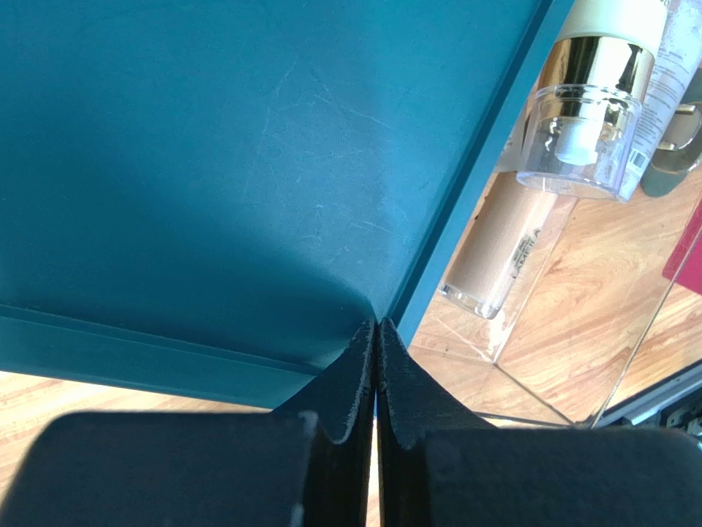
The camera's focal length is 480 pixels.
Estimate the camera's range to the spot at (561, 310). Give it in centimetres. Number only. 42.2
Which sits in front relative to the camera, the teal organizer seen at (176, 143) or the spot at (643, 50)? teal organizer seen at (176, 143)
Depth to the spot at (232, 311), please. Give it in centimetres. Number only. 13.0
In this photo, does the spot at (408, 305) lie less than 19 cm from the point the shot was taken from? Yes.
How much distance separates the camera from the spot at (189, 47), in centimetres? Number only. 10.5
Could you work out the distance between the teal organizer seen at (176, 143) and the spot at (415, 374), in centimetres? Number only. 7.5
